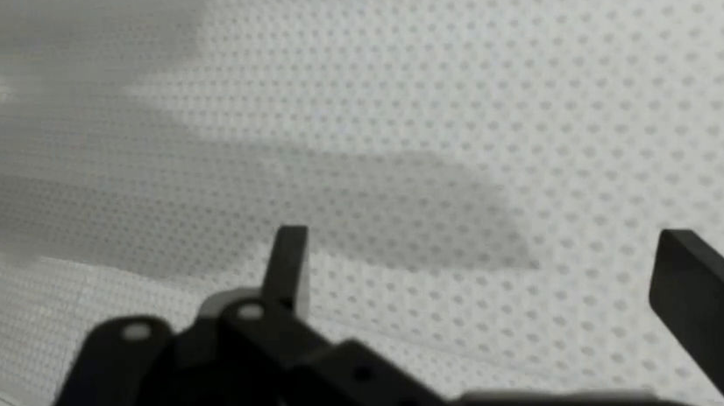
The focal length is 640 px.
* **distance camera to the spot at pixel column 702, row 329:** 139 mm
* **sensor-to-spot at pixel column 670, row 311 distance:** 153 mm
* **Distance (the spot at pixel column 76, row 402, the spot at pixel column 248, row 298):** 35 mm
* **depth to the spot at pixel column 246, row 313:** 115 mm
